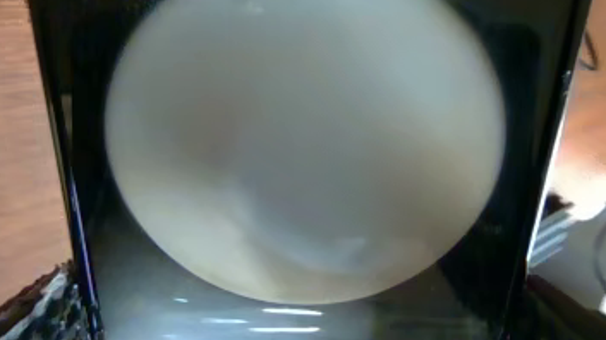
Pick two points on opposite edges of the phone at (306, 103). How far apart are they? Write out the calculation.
Physical span: about 7.5 cm
Opposite edges: (48, 103), (563, 103)
Span in pixels = 563 - 48 = 515 px
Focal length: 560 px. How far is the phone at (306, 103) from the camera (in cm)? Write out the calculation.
Distance = focal length * physical span / span in pixels = 560 * 7.5 / 515 = 8.2 cm
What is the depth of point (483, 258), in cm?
9.1
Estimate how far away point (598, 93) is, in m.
0.574
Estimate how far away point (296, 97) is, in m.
0.080
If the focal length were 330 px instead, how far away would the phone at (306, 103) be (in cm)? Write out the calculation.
Distance = focal length * physical span / span in pixels = 330 * 7.5 / 515 = 4.8 cm
